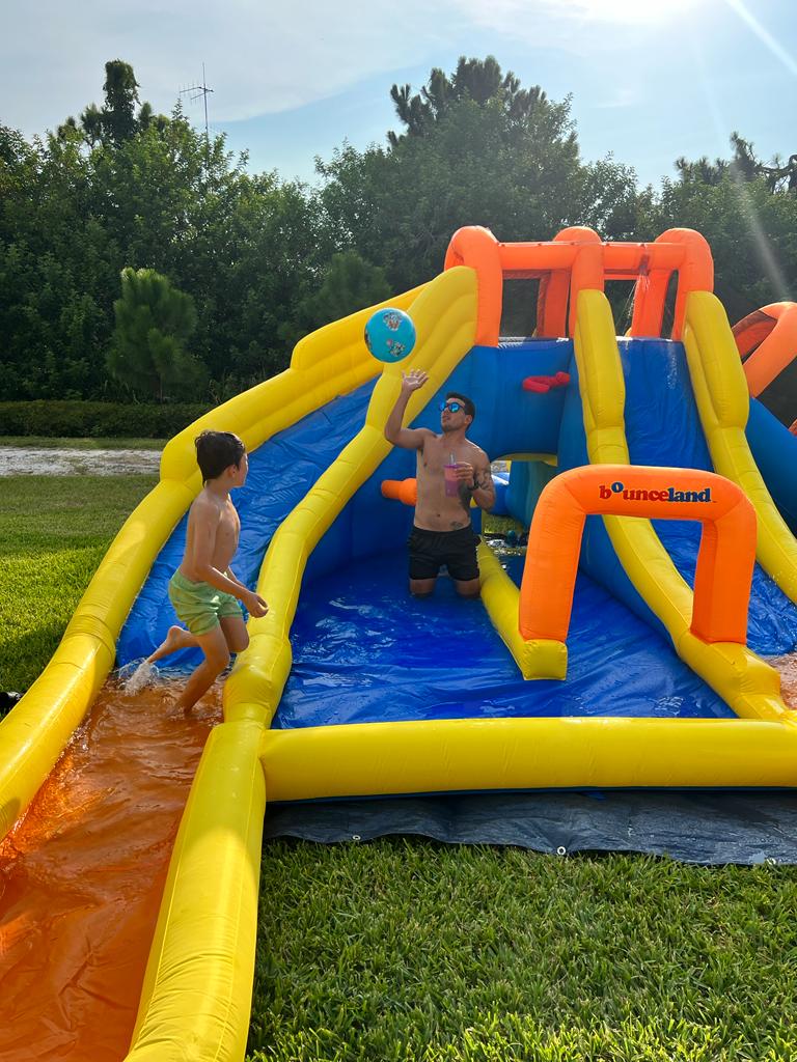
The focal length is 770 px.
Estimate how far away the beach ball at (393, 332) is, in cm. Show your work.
Edge pixels: (389, 307), (389, 363)
Real span ≈ 32.8 cm
Apparent span = 363 - 307 = 56 px
Depth = focal length × real span / apparent span = 770 × 32.8 / 56 = 451.0 cm
